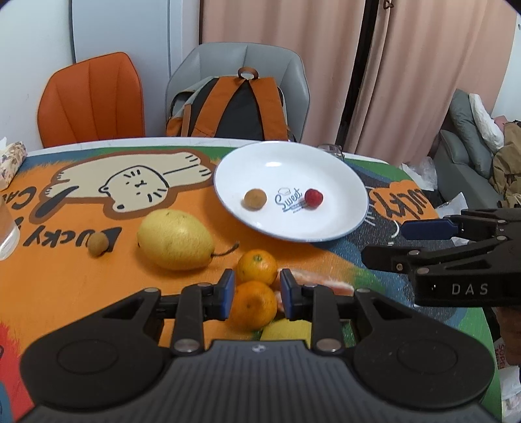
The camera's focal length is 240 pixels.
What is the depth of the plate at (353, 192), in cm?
31.0
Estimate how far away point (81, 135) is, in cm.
79.1
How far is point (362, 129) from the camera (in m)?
1.492
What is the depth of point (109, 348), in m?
0.050
